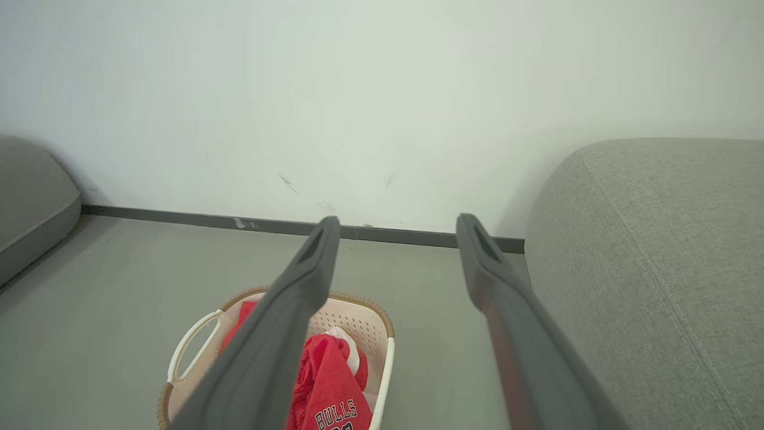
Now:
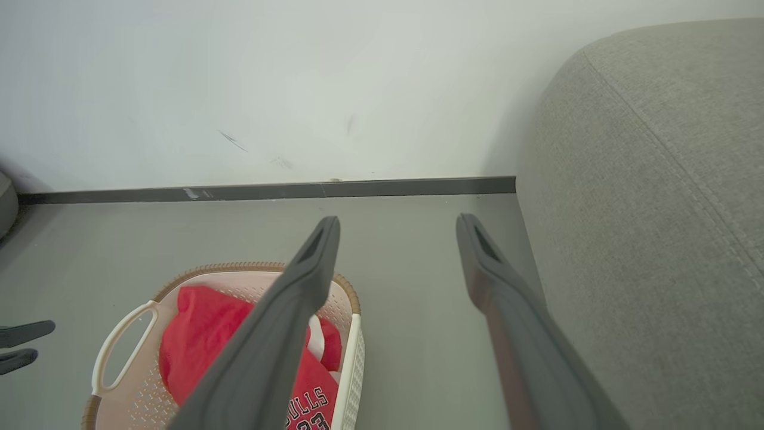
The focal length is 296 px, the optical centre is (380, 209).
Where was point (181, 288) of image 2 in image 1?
[244, 302]
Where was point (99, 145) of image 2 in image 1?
[172, 174]
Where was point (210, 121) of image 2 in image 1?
[274, 167]
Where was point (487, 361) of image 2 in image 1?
[493, 397]
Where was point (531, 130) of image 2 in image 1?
[538, 205]
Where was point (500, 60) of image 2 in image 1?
[516, 148]
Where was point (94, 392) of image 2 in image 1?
[169, 380]
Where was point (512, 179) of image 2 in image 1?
[521, 242]
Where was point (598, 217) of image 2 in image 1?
[584, 277]
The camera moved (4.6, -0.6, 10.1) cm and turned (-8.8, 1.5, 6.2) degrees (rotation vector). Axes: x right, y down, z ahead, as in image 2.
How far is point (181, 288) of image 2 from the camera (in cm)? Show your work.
In image 1: (244, 302)
Lens distortion: small
Without the rotation = (244, 302) rotated by (8.8, -1.5, -6.2) degrees = (248, 269)
Parallax in x = 248 − 181 = 67 px
Pixels from centre = 248 − 380 = -132 px
Depth = (focal length × move right − pixels from centre × move ahead) ÷ parallax = (296 × 4.6 − (-132) × 10.1) ÷ 67 = (1361.6 − (-1333.2)) ÷ 67 = 2694.8 ÷ 67 = 40.2 cm
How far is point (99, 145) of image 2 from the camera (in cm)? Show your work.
In image 1: (172, 174)
Lens distortion: too large to triangulate
Estimated depth ≈ 65.3 cm
